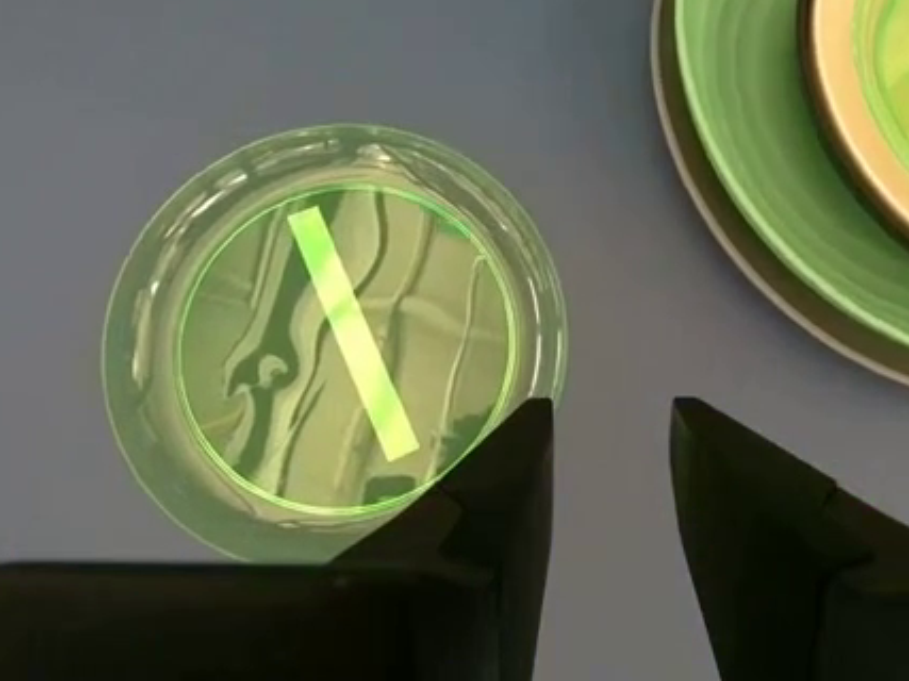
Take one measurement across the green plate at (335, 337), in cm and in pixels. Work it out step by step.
Actual span: about 16.0 cm
Opposite edges: (129, 464), (505, 194)
Span in the image = sqrt((505 - 129)^2 + (464 - 194)^2) = 463 px
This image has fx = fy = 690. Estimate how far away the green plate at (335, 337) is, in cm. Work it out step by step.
Depth = focal length * actual span / span in the image = 690 * 16.0 / 463 = 23.8 cm
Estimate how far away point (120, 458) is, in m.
0.231
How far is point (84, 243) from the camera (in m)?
0.245
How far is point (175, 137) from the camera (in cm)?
25.5
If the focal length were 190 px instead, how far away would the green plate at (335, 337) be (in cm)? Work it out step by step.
Depth = focal length * actual span / span in the image = 190 * 16.0 / 463 = 6.6 cm
